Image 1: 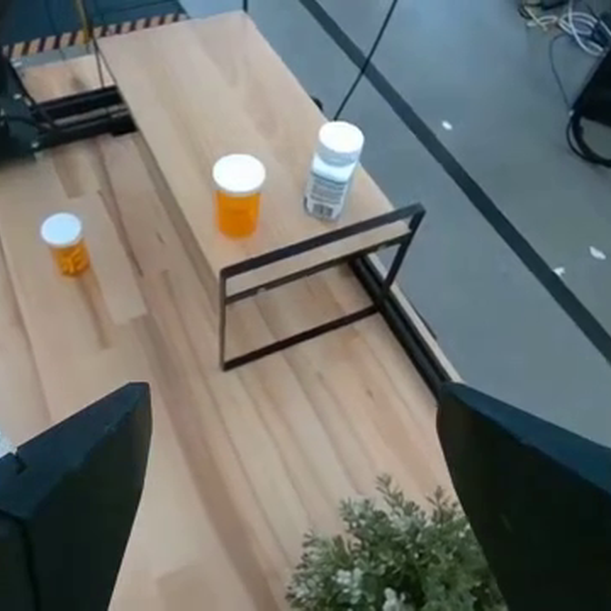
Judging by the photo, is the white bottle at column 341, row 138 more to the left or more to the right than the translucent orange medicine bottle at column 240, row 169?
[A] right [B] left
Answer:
[A]
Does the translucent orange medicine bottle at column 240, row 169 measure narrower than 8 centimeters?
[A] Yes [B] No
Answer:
[A]
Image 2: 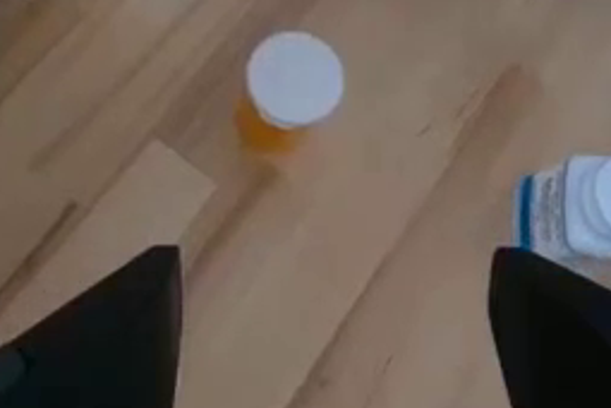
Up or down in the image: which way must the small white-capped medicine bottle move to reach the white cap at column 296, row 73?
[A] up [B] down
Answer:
[A]
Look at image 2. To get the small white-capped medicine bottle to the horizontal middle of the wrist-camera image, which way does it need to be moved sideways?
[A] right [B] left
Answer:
[B]
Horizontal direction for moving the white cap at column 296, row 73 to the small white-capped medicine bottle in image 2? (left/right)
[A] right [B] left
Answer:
[A]
